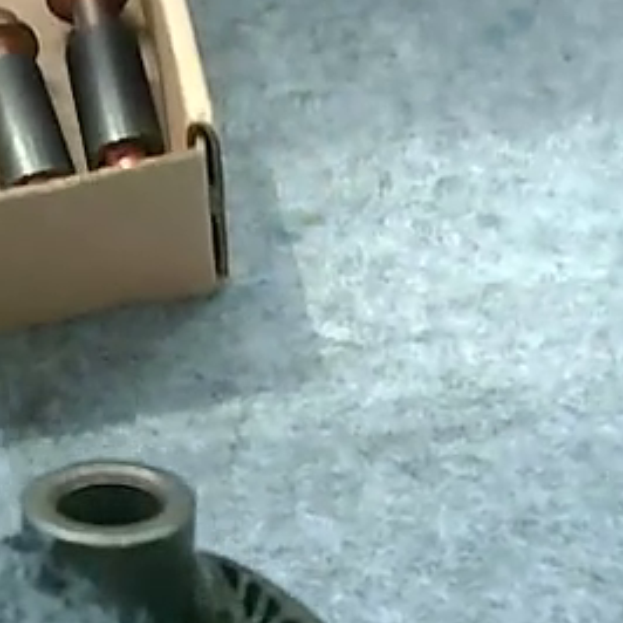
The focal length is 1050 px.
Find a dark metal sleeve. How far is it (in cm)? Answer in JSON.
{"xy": [106, 69], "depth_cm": 23.9}
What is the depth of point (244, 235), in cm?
23.7
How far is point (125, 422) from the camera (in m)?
0.220
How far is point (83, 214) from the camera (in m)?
0.196
